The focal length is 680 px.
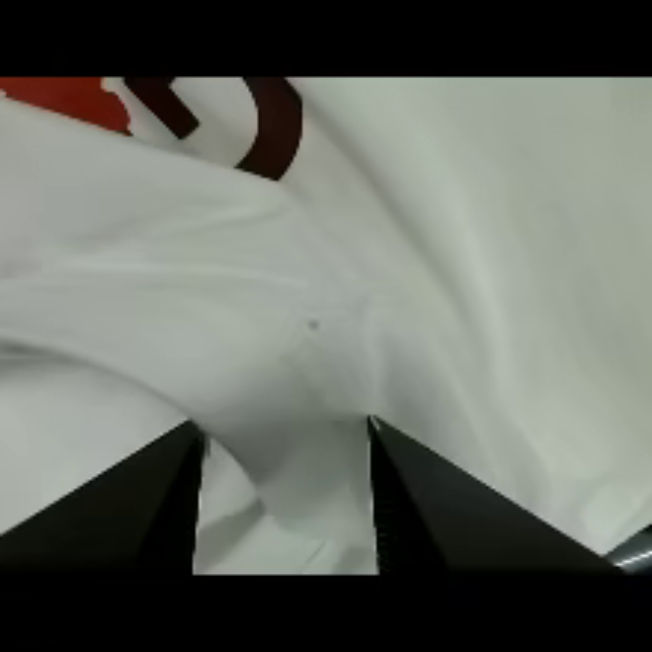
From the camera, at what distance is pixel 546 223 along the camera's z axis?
0.182 m

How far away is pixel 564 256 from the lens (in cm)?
18.4

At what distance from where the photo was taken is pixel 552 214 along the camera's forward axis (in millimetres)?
181

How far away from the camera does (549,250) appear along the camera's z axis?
18.4 centimetres

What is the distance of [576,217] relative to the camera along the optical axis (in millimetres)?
181
